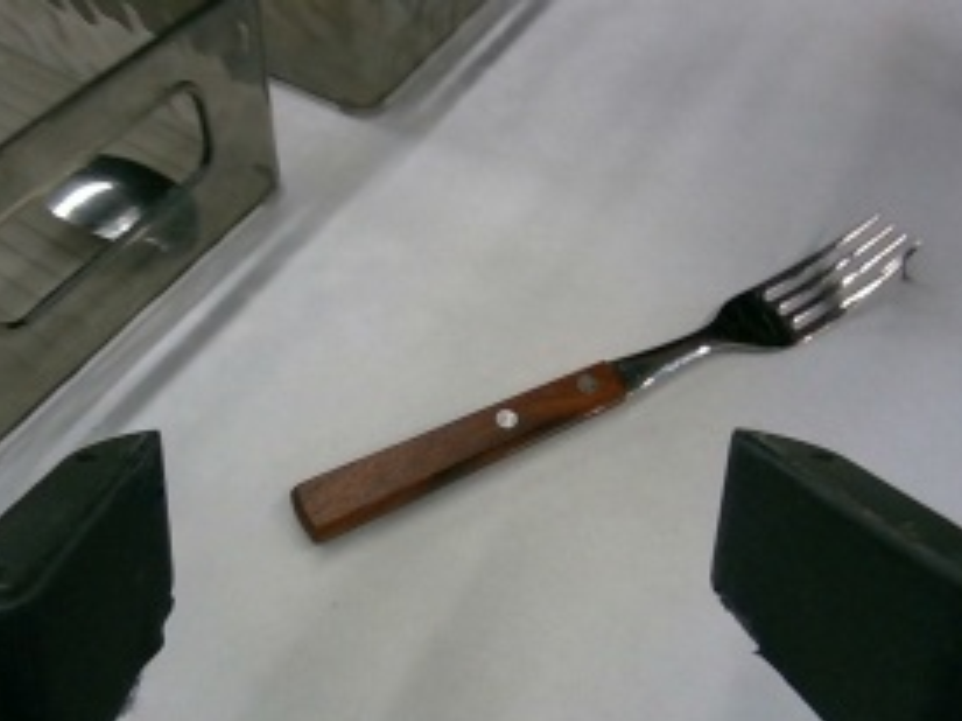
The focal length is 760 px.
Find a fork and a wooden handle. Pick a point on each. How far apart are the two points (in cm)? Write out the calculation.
Fork: pixel (788, 306), depth: about 23.9 cm
Wooden handle: pixel (393, 477), depth: about 20.0 cm
Difference across the image: about 13.5 cm
Depth difference = 23.9 - 20.0 = 3.9 cm
Straight-line distance = sqrt(difference across the image^2 + depth difference^2) = sqrt(13.5^2 + 3.9^2) = 14.1 cm
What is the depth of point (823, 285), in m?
0.246
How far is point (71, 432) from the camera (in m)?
0.218
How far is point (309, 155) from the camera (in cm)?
28.1
